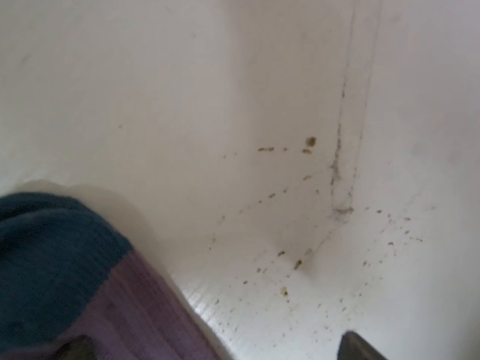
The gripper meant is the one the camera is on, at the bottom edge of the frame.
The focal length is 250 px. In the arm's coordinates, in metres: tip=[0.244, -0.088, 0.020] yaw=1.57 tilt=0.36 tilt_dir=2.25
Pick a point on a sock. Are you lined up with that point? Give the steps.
Sock: at (24, 275)
Where the gripper would land: (204, 320)
Gap right in the picture ≈ -0.055 m
Gap up in the picture ≈ 0.038 m
Picture right, in the arm's axes = (cos(yaw), sin(yaw)) = (cos(1.57), sin(1.57)) = (0.001, 1.000)
Picture up, in the arm's axes = (-sin(yaw), cos(yaw)) = (-1.000, 0.001)
Move = gap right × picture right + gap up × picture up = -0.055 × (0.001, 1.000) + 0.038 × (-1.000, 0.001) = (-0.038, -0.055) m
Target = tip + move = (0.244, -0.088) + (-0.038, -0.055) = (0.206, -0.143) m
Length of the move = √((-0.038)² + (-0.055)²) = 0.067 m
Lined up (within 0.02 m)? 0.067 ≥ 0.02, so no
